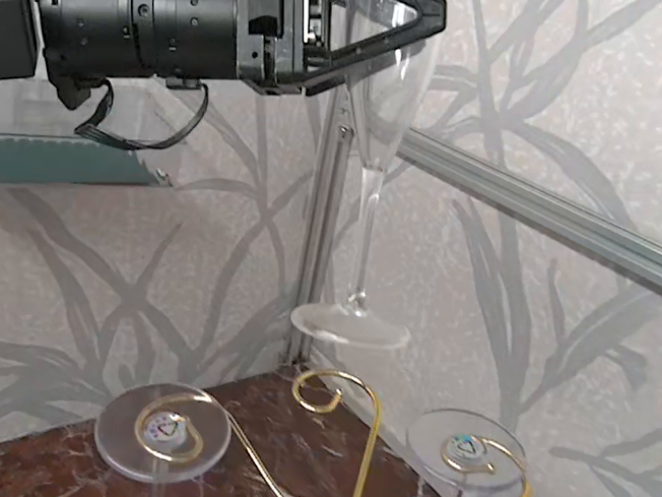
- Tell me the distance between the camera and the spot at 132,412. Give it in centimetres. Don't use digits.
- Thirty-eight centimetres
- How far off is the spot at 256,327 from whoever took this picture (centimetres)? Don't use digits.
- One hundred ten centimetres
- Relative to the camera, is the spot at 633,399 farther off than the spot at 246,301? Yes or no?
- No
